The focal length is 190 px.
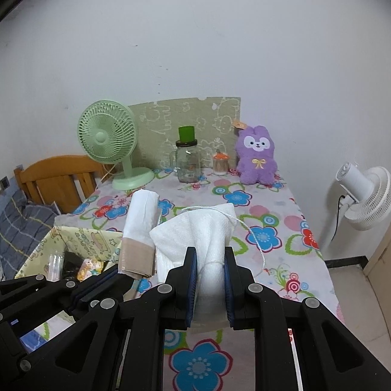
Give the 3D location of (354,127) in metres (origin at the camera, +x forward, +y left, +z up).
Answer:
(0.538, -0.671, 0.310)

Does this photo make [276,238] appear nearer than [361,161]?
Yes

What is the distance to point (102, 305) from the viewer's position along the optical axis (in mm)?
62

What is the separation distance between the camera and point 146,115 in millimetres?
672

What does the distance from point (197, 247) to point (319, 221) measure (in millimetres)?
929

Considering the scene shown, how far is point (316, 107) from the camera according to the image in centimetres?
54.6

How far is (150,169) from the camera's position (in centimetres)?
72.0

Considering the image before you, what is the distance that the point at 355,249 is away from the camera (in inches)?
33.65

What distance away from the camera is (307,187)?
71.6 cm

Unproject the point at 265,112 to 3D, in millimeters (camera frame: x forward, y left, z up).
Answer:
(604, -254, 310)

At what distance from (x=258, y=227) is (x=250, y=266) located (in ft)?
0.388

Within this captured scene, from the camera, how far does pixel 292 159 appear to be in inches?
26.45

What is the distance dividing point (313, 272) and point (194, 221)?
0.296 metres

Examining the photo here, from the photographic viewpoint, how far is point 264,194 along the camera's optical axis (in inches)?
20.83

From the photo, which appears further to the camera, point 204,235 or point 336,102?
point 336,102

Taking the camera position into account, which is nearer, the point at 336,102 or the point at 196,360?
the point at 196,360

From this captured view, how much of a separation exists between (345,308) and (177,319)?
1.274m

